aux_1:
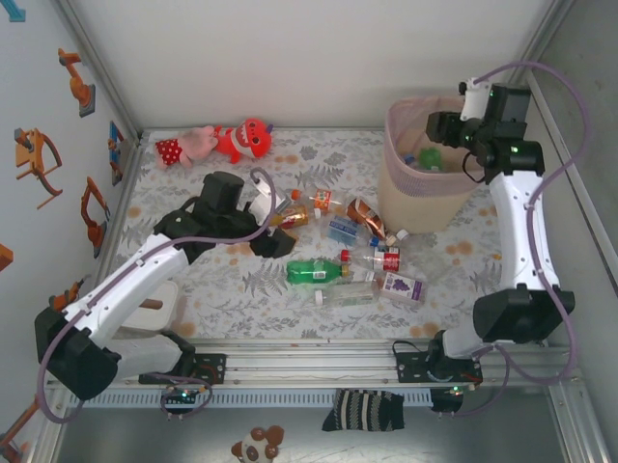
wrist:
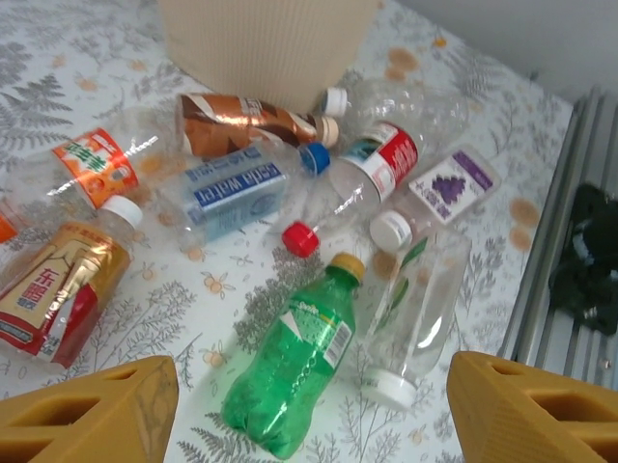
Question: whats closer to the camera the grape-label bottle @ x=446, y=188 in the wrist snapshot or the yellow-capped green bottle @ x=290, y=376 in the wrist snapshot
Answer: It's the yellow-capped green bottle.

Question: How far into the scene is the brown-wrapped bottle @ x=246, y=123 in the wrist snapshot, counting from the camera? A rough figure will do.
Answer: Approximately 14 inches.

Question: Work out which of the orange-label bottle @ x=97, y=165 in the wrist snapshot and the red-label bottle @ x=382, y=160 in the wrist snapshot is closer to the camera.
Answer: The orange-label bottle is nearer the lens.

